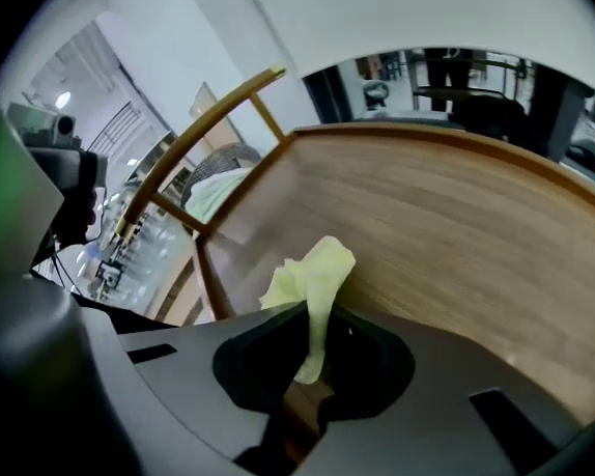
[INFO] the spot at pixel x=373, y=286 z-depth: 0.096 m
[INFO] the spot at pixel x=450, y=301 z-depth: 0.065 m
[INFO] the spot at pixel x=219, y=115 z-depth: 0.192 m
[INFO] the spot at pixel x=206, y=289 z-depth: 0.173 m
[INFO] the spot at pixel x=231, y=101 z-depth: 0.189 m
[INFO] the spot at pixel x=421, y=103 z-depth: 0.638 m
